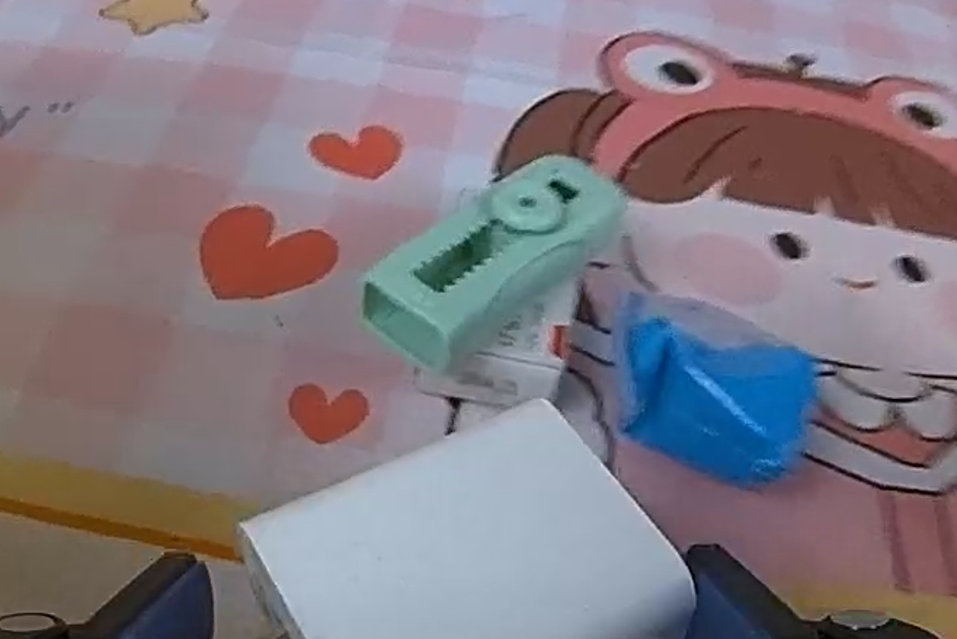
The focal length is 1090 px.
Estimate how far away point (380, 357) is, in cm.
23.4
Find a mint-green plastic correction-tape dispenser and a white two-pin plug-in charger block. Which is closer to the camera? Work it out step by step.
Mint-green plastic correction-tape dispenser: at (528, 232), depth ≈ 21.9 cm
White two-pin plug-in charger block: at (471, 593), depth ≈ 13.2 cm
Depths: 13.2 < 21.9
Answer: white two-pin plug-in charger block
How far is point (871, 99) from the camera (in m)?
0.338
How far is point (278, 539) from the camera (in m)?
0.136
